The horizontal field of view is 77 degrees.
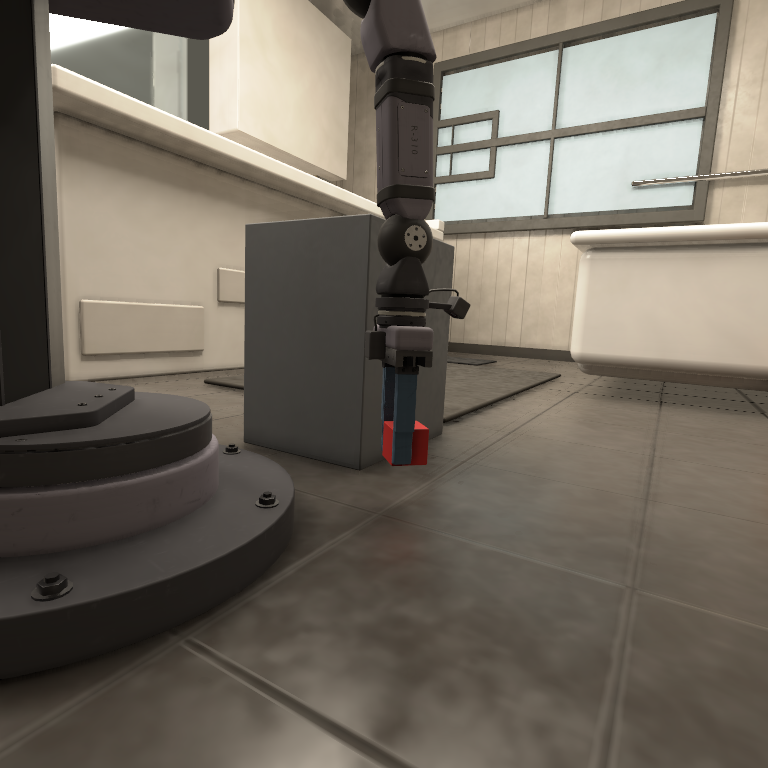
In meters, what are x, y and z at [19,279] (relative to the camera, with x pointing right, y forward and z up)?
(-0.378, 0.495, 0.108)

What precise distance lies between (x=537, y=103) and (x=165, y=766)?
13.696 feet

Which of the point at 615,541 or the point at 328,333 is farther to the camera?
the point at 328,333

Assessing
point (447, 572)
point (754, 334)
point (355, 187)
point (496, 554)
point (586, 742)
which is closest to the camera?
point (586, 742)

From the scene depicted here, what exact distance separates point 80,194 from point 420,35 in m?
1.375

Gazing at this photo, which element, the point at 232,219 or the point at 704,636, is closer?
the point at 704,636

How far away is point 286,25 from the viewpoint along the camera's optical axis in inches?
123.95

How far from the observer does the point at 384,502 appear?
2.218ft

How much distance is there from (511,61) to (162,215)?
3145 millimetres

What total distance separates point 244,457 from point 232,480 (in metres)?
0.099

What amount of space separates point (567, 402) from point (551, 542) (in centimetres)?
116.1

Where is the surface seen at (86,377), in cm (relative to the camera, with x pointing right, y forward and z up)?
(-97.4, 156.4, 2.1)

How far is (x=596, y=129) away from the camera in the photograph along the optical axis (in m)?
3.320

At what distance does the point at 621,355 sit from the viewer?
1.682 metres

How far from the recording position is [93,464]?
0.421 metres

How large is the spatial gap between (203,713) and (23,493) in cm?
23.7

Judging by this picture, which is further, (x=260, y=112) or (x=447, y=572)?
(x=260, y=112)

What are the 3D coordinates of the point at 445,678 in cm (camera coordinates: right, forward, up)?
(4.5, 34.9, -21.5)

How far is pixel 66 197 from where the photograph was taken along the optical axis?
145.5 cm

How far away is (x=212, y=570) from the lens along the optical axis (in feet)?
1.350

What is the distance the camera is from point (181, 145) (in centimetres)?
166.8

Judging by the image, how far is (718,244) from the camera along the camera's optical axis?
1.530 m

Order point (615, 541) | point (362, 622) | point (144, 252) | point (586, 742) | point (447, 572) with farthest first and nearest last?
1. point (144, 252)
2. point (615, 541)
3. point (447, 572)
4. point (362, 622)
5. point (586, 742)
